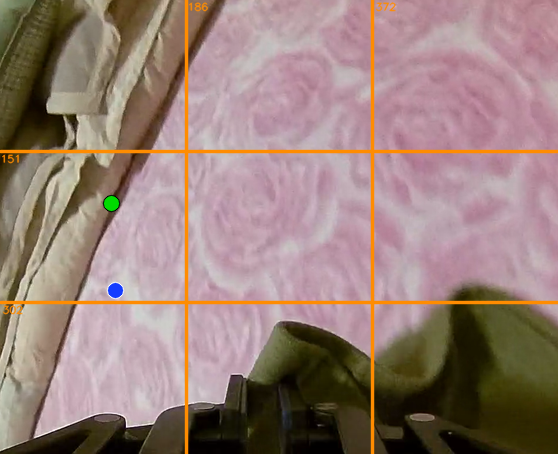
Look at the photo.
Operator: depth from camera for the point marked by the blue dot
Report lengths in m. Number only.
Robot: 0.537
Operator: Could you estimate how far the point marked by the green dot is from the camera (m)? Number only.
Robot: 0.586
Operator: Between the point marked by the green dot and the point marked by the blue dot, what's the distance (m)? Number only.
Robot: 0.128
